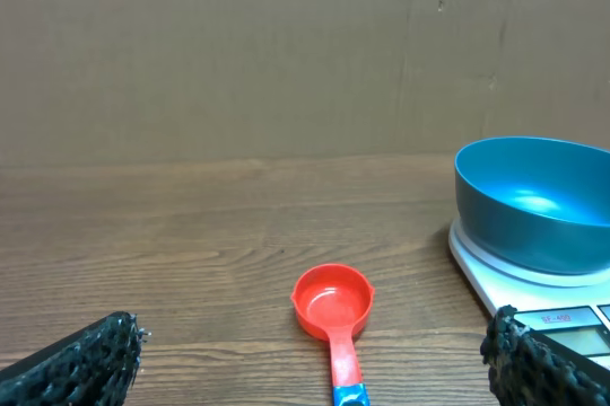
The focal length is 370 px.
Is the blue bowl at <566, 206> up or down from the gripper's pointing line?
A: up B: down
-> B
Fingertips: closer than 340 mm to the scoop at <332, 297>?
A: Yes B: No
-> A
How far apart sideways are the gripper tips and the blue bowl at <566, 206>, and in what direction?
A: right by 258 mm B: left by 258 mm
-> A
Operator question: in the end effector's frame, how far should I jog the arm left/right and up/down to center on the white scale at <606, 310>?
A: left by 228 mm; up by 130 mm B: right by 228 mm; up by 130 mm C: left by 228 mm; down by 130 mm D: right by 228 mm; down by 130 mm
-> D
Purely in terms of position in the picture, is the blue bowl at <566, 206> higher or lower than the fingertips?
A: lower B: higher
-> B
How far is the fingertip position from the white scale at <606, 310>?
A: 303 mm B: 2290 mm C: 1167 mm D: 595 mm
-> A
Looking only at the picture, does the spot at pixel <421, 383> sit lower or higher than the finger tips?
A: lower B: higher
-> A
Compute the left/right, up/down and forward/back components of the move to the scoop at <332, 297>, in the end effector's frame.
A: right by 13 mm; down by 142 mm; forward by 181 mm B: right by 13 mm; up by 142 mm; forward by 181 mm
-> A
